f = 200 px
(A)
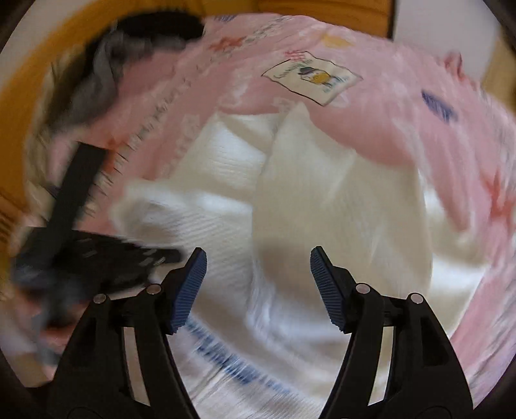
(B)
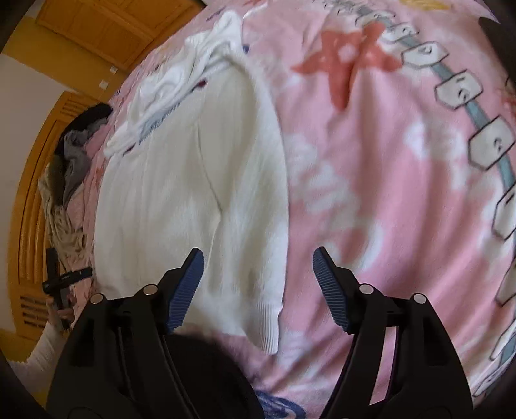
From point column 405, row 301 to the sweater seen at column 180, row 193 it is 27.6 cm.
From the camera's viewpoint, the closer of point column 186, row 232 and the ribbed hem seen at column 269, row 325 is the ribbed hem seen at column 269, row 325.
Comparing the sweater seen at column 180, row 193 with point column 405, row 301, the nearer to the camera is point column 405, row 301.
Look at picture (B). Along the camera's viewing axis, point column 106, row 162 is 62.2 cm out.
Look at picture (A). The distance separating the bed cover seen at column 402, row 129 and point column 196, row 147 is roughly 37.3 cm.
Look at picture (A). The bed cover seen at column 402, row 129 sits 27.2 cm from the camera.
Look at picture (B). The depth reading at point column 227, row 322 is 18.1 cm.
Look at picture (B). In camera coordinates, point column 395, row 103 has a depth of 13.8 cm.
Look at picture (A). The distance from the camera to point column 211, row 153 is 31.2 cm.
